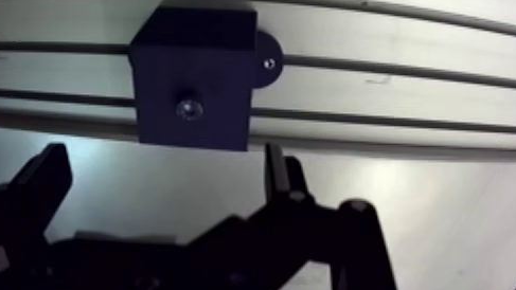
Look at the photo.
Q: is the dark block at (193, 55) more than 20 cm across
(yes/no)
A: no
Q: In the image, should the dark block at (193, 55) move up or down to reach the silver bolt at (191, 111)?
A: down
